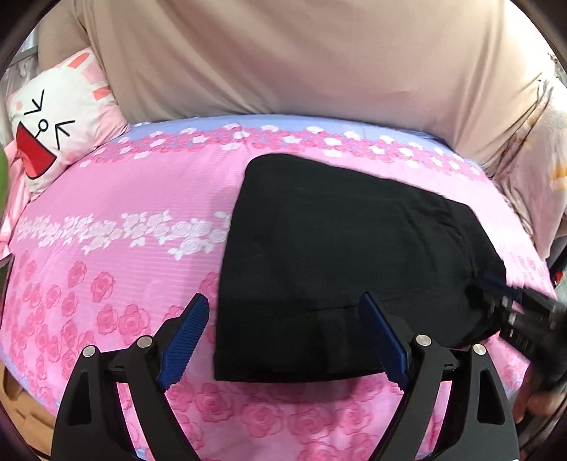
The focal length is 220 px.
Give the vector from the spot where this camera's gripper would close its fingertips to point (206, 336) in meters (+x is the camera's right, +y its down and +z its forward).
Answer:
(-0.069, 0.052, 0.042)

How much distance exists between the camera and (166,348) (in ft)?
0.212

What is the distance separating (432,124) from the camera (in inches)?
19.81

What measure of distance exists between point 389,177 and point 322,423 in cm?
40.5

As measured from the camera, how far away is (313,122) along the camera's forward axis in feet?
1.654

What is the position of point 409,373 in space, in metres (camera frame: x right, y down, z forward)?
(0.041, 0.044, 0.053)

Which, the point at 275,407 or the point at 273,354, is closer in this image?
the point at 273,354

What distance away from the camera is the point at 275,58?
0.365m

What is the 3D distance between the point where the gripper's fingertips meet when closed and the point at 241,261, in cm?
3.7

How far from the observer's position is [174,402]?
127 mm

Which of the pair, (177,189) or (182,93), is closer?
(177,189)

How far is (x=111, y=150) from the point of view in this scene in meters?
0.398

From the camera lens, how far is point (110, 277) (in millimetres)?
193

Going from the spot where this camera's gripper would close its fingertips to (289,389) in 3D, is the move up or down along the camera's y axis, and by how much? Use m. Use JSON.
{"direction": "down", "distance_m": 0.087}

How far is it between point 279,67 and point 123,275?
503 mm

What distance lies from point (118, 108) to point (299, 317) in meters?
0.741

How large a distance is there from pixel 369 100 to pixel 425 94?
173 millimetres

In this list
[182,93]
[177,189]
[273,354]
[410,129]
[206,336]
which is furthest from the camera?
[410,129]

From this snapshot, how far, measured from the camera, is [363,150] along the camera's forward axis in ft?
1.428

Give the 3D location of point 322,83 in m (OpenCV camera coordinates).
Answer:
(0.093, -0.372, 0.421)

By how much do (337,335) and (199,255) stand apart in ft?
0.568

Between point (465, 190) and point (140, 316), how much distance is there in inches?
26.20

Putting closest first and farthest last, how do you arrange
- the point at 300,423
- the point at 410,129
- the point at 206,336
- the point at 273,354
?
the point at 273,354, the point at 300,423, the point at 206,336, the point at 410,129

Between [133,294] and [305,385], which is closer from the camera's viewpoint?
[305,385]

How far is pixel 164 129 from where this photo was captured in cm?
46.6

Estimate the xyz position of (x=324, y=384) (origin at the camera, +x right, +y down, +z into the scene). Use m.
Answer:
(0.034, 0.121, 0.151)

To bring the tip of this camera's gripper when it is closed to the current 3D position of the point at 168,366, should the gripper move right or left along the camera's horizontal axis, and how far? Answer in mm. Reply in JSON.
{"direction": "left", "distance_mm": 41}
